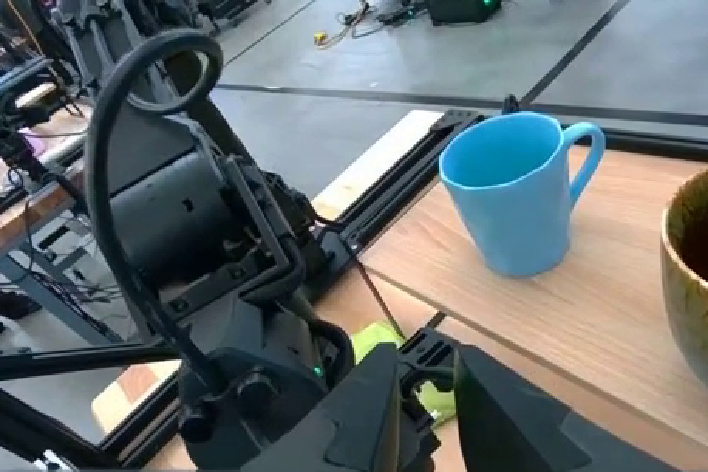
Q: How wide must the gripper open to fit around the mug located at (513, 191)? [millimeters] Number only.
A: 101
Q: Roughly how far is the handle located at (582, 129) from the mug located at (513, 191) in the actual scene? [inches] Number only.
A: 3.0
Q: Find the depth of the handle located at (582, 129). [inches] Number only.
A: 13.8
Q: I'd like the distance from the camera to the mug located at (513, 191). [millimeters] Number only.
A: 326
